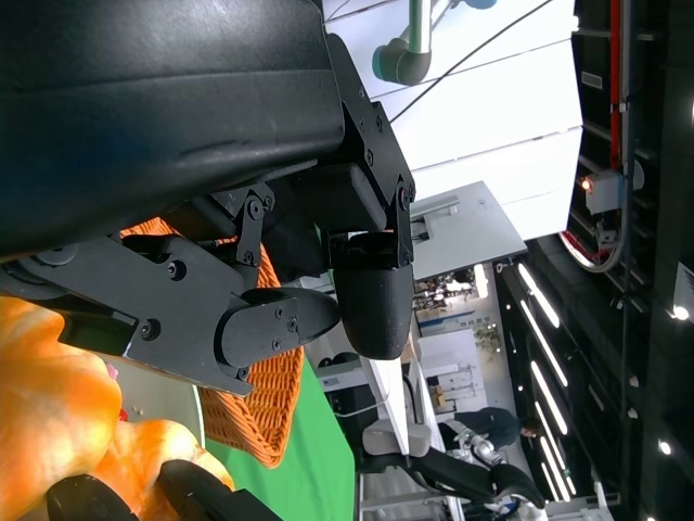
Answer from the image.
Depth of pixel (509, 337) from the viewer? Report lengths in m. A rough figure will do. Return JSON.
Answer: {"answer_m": 4.92}
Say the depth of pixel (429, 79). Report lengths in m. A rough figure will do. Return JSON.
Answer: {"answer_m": 1.80}
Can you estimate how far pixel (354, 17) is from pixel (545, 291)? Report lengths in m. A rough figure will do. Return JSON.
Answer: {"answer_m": 4.05}
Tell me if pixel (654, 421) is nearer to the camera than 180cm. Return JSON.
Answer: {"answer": false}
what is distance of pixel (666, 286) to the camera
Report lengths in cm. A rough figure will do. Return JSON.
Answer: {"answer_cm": 342}
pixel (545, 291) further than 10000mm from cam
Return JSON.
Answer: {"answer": false}
